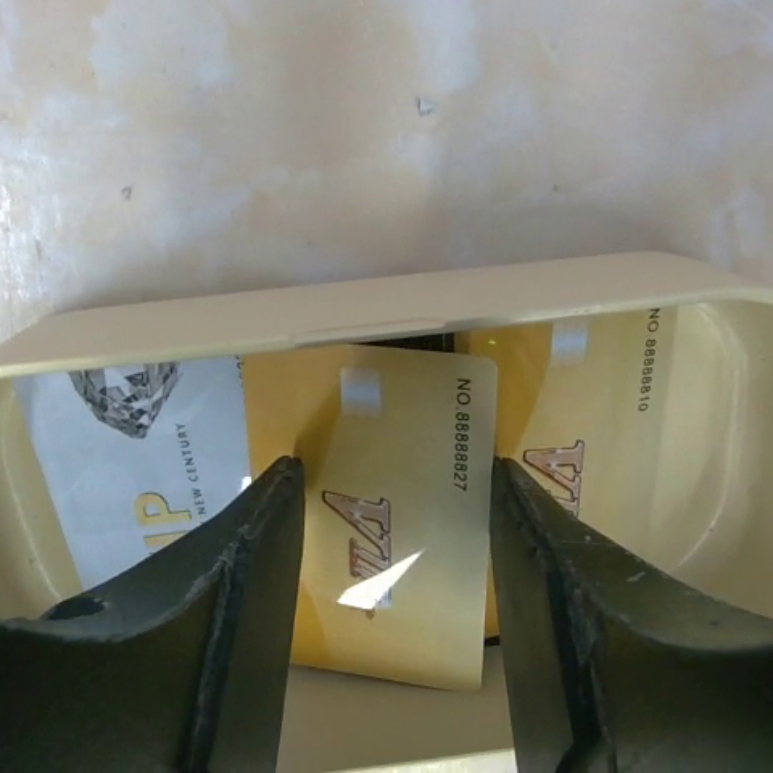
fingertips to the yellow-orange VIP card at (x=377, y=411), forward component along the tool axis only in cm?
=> It's 0.6 centimeters.
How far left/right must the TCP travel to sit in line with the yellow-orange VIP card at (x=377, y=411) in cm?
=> 0.4 centimeters left, more or less.
